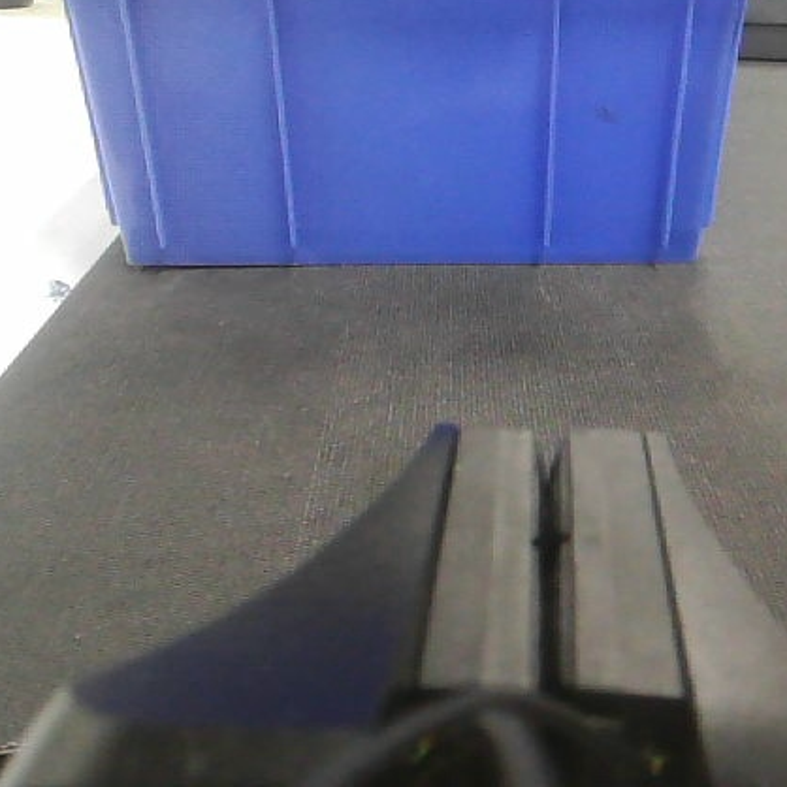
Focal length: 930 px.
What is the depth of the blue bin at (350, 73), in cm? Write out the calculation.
True size ≈ 31.3 cm
Edge pixels: (84, 75), (734, 71)
Apparent size = sqrt((734 - 84)^2 + (75 - 71)^2) = 650 px
Depth = focal length * true size / apparent size = 930 * 31.3 / 650 = 44.8 cm
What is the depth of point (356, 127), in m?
0.464
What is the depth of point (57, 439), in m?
0.345
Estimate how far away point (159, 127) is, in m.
0.449
